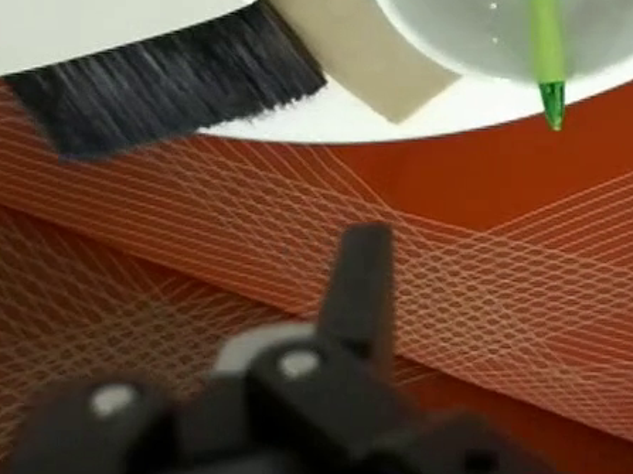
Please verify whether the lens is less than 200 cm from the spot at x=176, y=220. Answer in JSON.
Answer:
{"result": true}
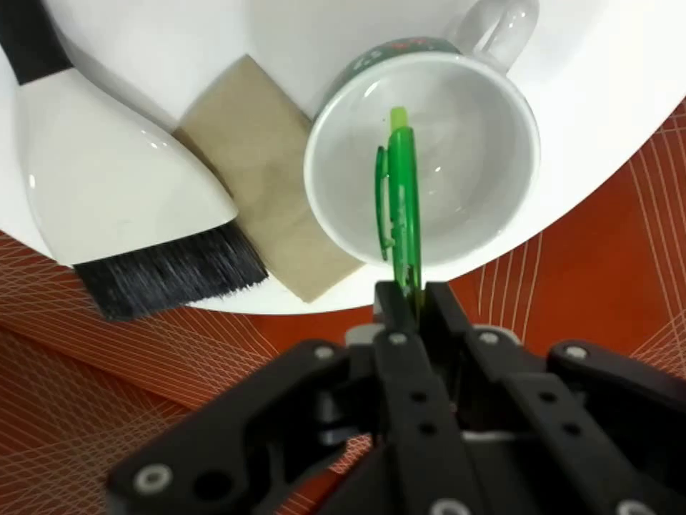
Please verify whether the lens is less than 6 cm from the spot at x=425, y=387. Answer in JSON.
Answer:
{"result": false}
